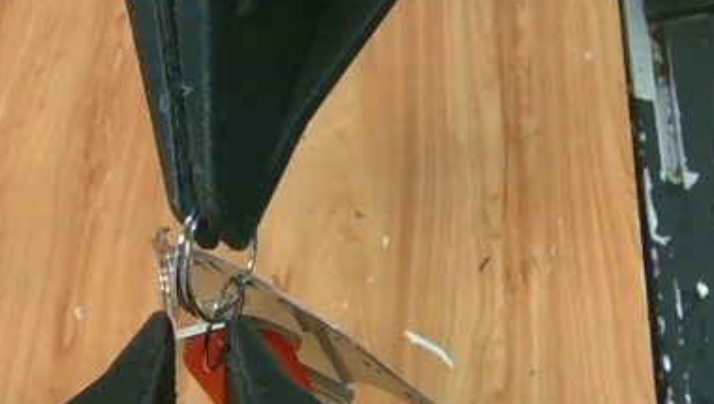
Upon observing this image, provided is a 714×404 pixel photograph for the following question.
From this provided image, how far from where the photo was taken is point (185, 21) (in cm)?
12.6

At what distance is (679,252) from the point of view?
0.458 meters

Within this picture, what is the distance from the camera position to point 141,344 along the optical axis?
120mm

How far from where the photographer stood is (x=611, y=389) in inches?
17.17

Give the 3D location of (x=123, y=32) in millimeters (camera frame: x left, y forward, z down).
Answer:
(192, 648, -140)

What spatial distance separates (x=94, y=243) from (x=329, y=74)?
45.3 cm

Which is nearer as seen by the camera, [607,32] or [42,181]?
[607,32]

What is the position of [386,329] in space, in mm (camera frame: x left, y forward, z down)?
(-15, 480, 74)

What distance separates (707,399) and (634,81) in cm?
18.6

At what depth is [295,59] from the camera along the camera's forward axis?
14.6 centimetres

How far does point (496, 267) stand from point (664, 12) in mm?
182

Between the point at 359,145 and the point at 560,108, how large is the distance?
0.399 feet

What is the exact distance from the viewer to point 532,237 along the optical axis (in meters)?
0.481

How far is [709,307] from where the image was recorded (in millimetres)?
443

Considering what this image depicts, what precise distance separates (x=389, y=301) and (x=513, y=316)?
0.069 m

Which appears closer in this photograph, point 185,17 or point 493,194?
point 185,17

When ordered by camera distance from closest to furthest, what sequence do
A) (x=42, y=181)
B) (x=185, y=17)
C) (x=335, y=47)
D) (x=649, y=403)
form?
(x=185, y=17) → (x=335, y=47) → (x=649, y=403) → (x=42, y=181)

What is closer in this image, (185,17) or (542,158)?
(185,17)

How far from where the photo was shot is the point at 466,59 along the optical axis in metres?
0.545

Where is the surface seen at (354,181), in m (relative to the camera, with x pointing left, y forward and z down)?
(0.004, 0.529, -0.013)

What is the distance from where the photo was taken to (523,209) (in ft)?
1.611

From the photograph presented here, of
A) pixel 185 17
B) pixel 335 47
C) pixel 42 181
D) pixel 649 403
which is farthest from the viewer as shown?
pixel 42 181

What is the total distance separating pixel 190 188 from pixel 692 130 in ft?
1.360
